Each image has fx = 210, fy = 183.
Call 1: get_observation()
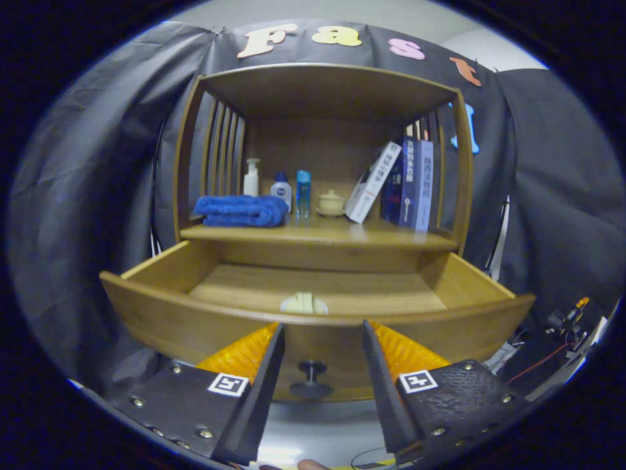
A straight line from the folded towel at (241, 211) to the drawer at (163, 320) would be 267 mm long.
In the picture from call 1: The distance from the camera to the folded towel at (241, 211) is 383 mm.
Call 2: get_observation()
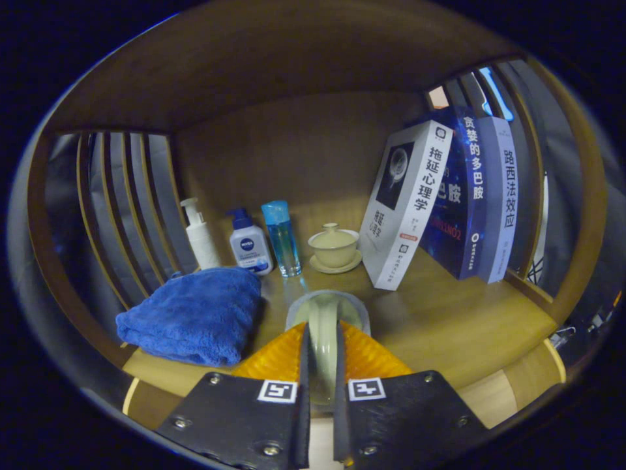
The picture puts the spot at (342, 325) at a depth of 125 mm.
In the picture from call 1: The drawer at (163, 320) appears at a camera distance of 162 mm.
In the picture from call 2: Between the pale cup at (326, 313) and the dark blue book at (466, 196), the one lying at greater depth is the dark blue book.
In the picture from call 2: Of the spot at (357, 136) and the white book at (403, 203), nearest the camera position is the white book at (403, 203).
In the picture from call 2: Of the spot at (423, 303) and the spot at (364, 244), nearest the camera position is the spot at (423, 303).
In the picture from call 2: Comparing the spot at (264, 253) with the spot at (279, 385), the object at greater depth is the spot at (264, 253).
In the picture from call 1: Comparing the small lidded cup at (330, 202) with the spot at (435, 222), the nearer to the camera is the spot at (435, 222).
